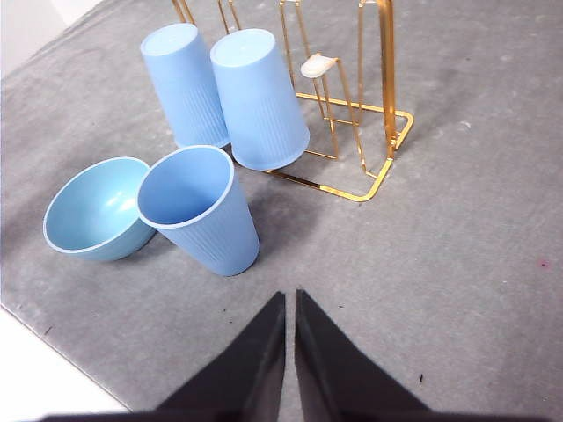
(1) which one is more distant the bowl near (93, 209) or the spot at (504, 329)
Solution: the bowl near (93, 209)
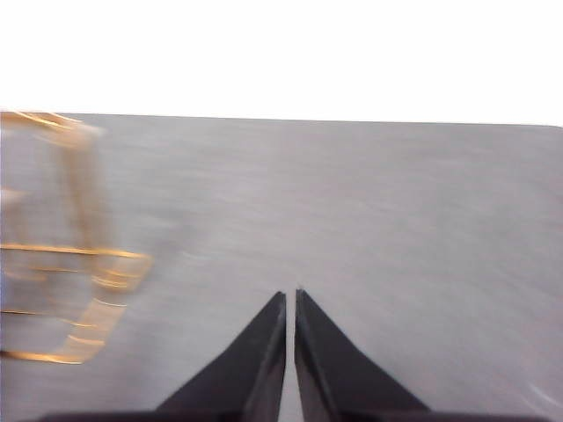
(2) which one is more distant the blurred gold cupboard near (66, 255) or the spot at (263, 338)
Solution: the blurred gold cupboard near (66, 255)
